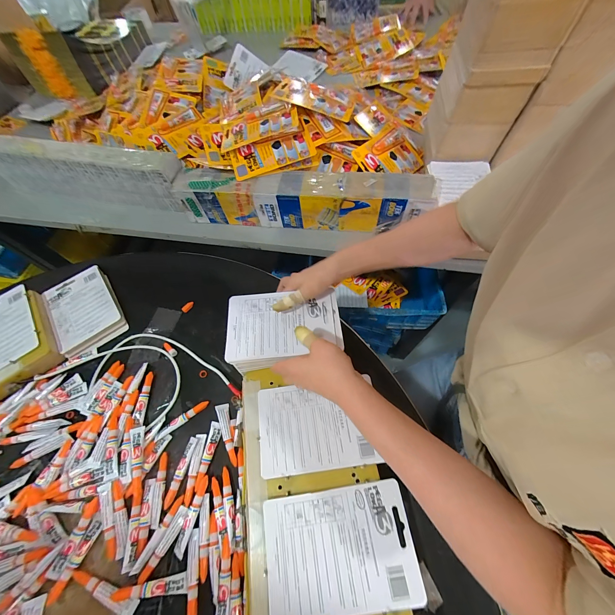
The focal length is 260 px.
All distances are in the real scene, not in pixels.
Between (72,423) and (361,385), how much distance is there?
18.62 inches

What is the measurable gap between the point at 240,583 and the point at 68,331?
19.58 inches

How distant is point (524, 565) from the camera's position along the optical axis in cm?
18.3

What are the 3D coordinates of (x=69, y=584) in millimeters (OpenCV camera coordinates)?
(-290, 338, 322)

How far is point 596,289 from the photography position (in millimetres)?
148

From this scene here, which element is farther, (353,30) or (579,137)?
(353,30)

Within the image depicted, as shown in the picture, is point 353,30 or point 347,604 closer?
point 347,604

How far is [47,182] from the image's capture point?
2.140 feet

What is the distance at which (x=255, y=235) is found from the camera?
0.569 m

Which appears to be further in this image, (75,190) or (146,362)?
(75,190)

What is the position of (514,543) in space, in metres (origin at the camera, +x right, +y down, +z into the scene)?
(0.148, 0.169, 0.189)

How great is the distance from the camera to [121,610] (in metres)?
0.310

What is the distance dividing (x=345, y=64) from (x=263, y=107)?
1.950ft

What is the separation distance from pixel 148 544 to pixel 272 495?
17.1cm

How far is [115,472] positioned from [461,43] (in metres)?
0.894

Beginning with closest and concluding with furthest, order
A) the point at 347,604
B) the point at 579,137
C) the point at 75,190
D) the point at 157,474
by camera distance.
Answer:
the point at 579,137, the point at 347,604, the point at 157,474, the point at 75,190

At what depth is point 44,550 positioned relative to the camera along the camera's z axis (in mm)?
339

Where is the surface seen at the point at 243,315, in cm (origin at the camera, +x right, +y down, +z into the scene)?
(-10.1, 1.2, 42.1)

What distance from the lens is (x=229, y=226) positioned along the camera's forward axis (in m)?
0.590

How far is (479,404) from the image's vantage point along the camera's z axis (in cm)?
22.8

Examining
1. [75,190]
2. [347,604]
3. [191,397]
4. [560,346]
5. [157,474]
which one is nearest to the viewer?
[560,346]

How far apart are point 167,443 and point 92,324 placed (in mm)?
279

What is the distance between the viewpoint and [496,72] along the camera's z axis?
16.15 inches
